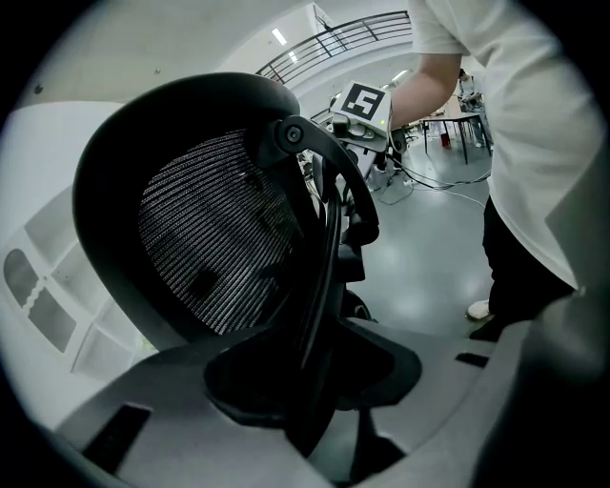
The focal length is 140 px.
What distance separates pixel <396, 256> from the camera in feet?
4 feet
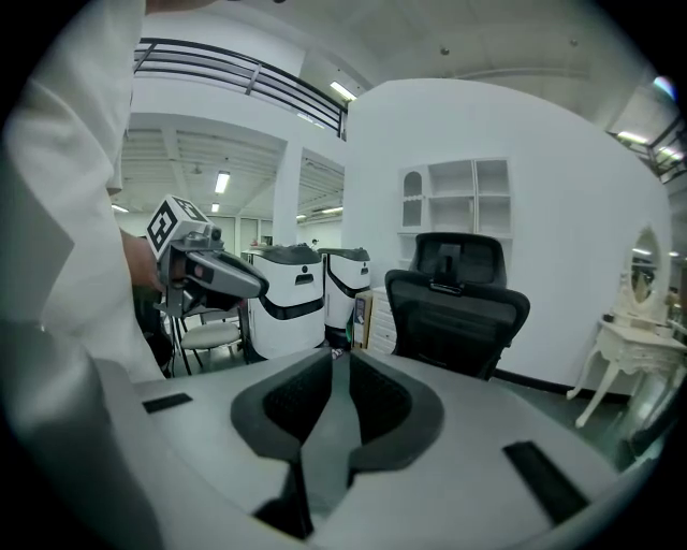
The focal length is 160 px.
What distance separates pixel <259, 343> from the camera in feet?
3 feet
